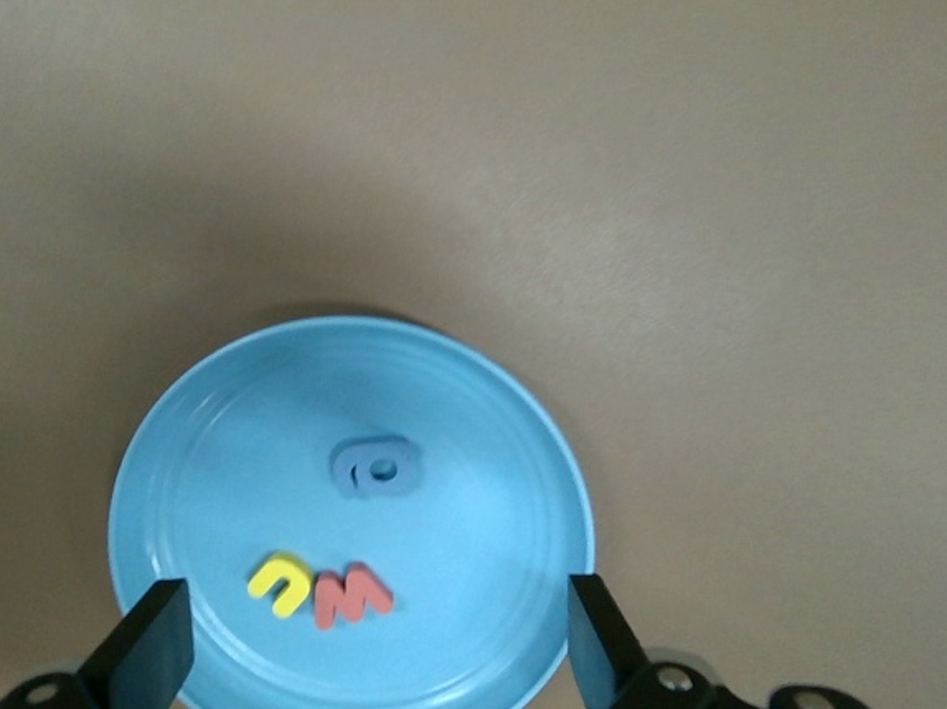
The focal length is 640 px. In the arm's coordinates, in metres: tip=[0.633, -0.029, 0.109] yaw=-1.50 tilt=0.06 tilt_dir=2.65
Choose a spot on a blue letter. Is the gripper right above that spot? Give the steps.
Blue letter: at (378, 469)
Spot straight below the gripper: (402, 455)
Offset right in the image ≈ -0.010 m
Offset up in the image ≈ -0.006 m
Image right, in the arm's axes = (cos(yaw), sin(yaw)) = (cos(-1.50), sin(-1.50)) = (0.071, -0.997)
Image up, in the arm's axes = (-sin(yaw), cos(yaw)) = (0.997, 0.071)
Move = offset right * image right + offset up * image up = -0.010 * (0.071, -0.997) + (-0.006) * (0.997, 0.071) = (-0.007, 0.010) m
Target = tip + move = (0.633, -0.029) + (-0.007, 0.010) = (0.626, -0.019) m
Length of the move = sqrt((-0.007)^2 + 0.010^2) = 0.012 m
Lined up (within 0.02 m)? 0.012 < 0.02, so yes
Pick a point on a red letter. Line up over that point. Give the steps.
Red letter: at (348, 596)
Spot straight below the gripper: (402, 455)
Offset right in the image ≈ -0.025 m
Offset up in the image ≈ -0.063 m
Image right, in the arm's axes = (cos(yaw), sin(yaw)) = (cos(-1.50), sin(-1.50)) = (0.071, -0.997)
Image up, in the arm's axes = (-sin(yaw), cos(yaw)) = (0.997, 0.071)
Move = offset right * image right + offset up * image up = -0.025 * (0.071, -0.997) + (-0.063) * (0.997, 0.071) = (-0.065, 0.020) m
Target = tip + move = (0.633, -0.029) + (-0.065, 0.020) = (0.568, -0.009) m
Length of the move = sqrt((-0.065)^2 + 0.020^2) = 0.068 m
Lined up to begin with (within 0.02 m)? 0.068 >= 0.02, so no
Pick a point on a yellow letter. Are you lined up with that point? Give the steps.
Yellow letter: at (284, 574)
Spot straight below the gripper: (402, 455)
Offset right in the image ≈ -0.052 m
Offset up in the image ≈ -0.052 m
Image right, in the arm's axes = (cos(yaw), sin(yaw)) = (cos(-1.50), sin(-1.50)) = (0.071, -0.997)
Image up, in the arm's axes = (-sin(yaw), cos(yaw)) = (0.997, 0.071)
Move = offset right * image right + offset up * image up = -0.052 * (0.071, -0.997) + (-0.052) * (0.997, 0.071) = (-0.056, 0.048) m
Target = tip + move = (0.633, -0.029) + (-0.056, 0.048) = (0.577, 0.019) m
Length of the move = sqrt((-0.056)^2 + 0.048^2) = 0.074 m
Lined up (within 0.02 m)? 0.074 >= 0.02, so no
